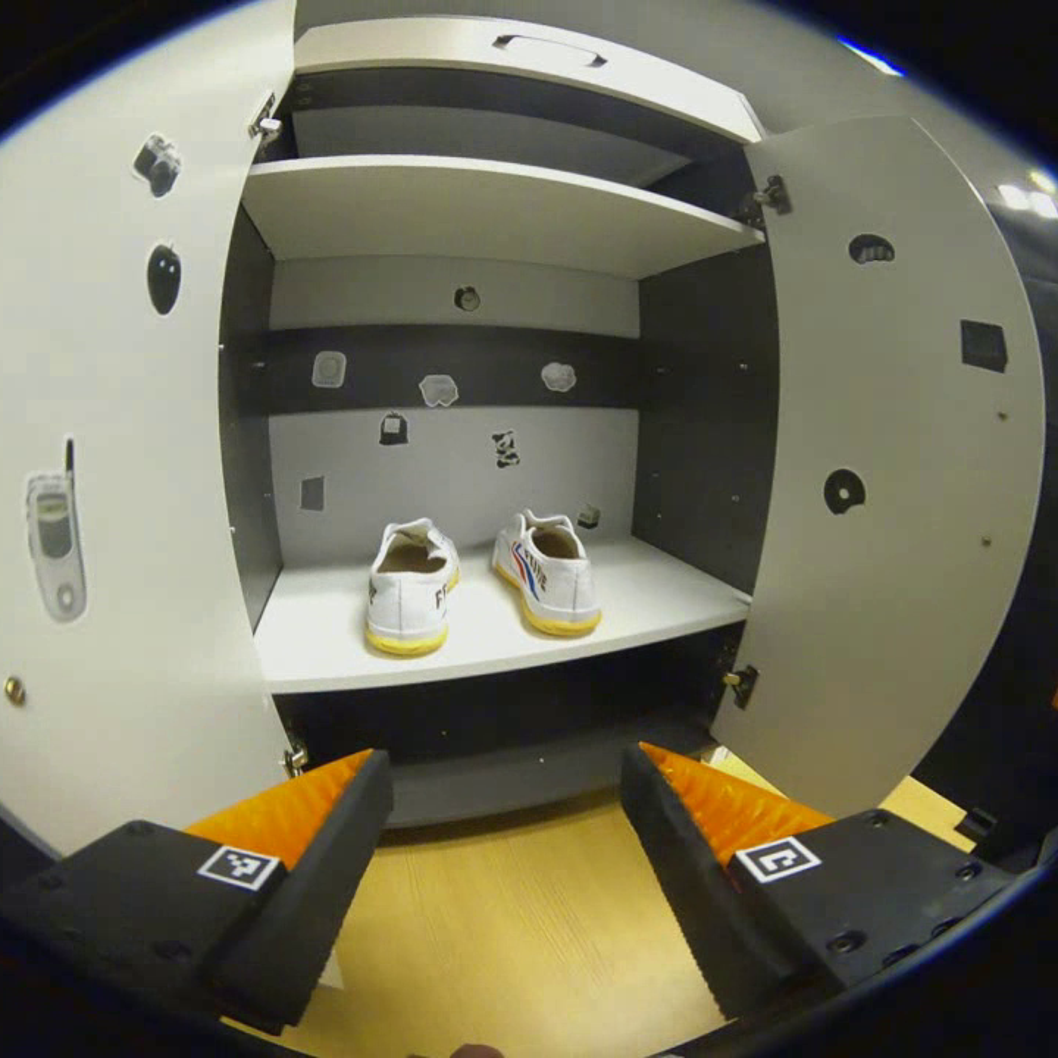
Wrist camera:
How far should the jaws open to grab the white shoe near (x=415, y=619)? 5.8 centimeters
